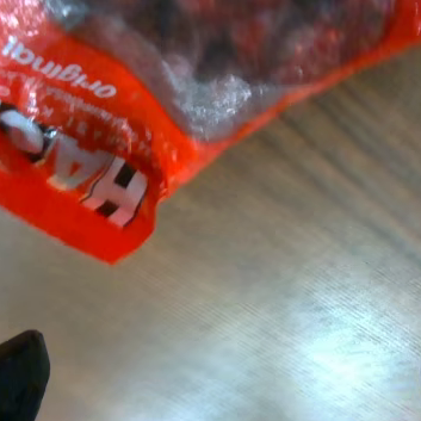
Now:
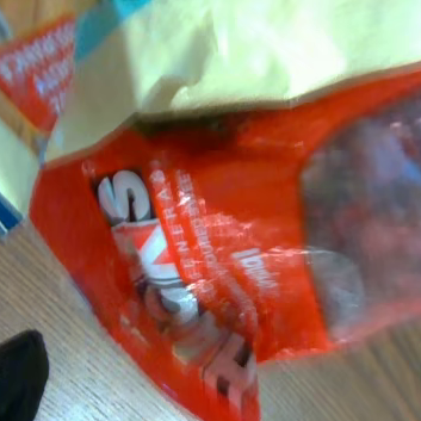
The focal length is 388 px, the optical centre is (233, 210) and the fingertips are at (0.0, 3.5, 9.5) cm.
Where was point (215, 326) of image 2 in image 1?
[82, 150]
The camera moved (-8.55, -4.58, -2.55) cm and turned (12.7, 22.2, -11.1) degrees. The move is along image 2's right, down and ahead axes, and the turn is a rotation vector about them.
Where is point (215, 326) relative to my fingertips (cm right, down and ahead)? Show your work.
Same point in image 1: (82, 150)
Lens distortion: small
Without the rotation = (82, 150) rotated by (-12.7, -22.2, 11.1) degrees = (-117, 181)
Shift in x = -117 − 215 = -332 px
Pixels from centre = -117 − 233 = -350 px
Depth = (focal length × move right − pixels from centre × move ahead) / shift = (388 × (-8.55) − (-350) × (-2.55)) / (-332) = (-3317.4 − 892.5) / (-332) = -4209.9 / (-332) = 12.7 cm
Right of the camera = (x − centre x) × depth / focal length = (215 − 233) × 12.7 / 388 = -0.6 cm
Down from the camera = (y − centre y) × depth / focal length = (326 − 210) × 12.7 / 388 = 3.8 cm
From the fingertips = (right, down, depth) − fingertips = (-0.6, 3.8, 12.7) − (0.0, 3.5, 9.5) = (-0.6, 0.3, 3.2) cm
Is that point where the fingertips would close? no
